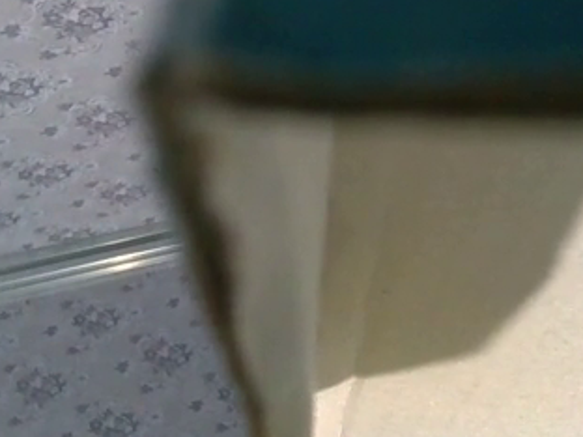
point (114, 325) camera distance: 76.1 centimeters
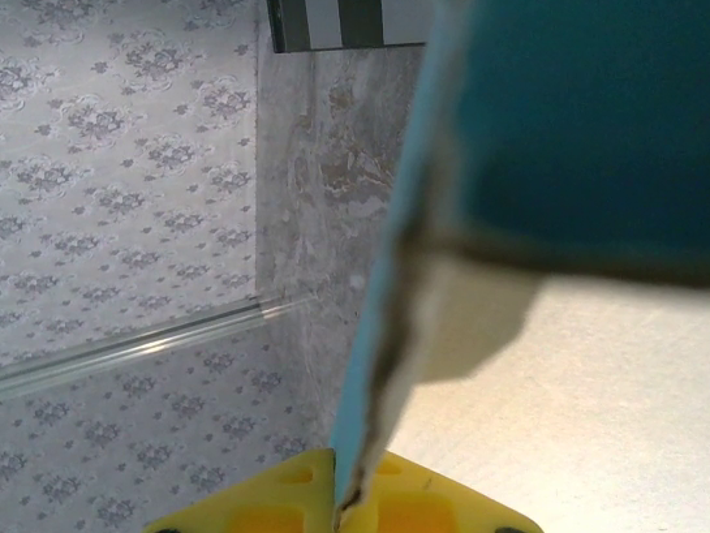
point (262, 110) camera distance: 52.9 centimeters
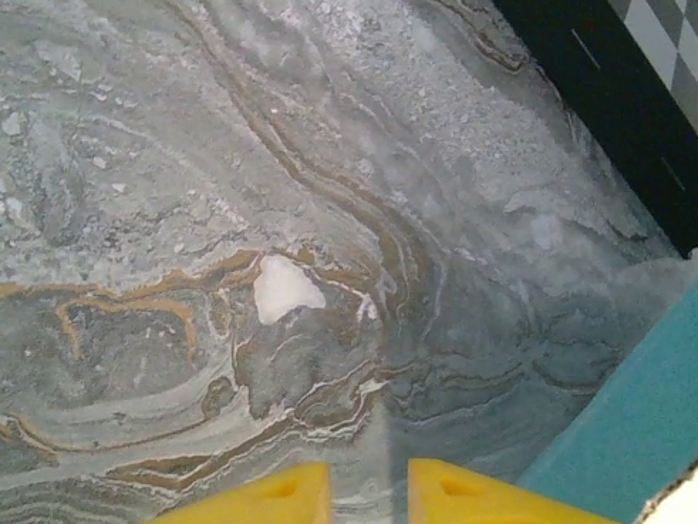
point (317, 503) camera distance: 7.5 centimeters
